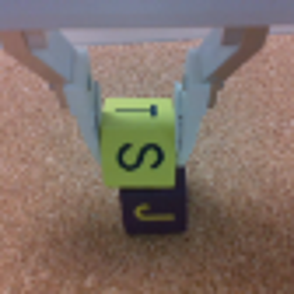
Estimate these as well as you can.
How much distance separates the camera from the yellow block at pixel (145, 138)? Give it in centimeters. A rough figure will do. 18 cm
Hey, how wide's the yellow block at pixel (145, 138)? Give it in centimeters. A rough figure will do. 3 cm
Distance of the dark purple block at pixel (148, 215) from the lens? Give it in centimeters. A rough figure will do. 20 cm
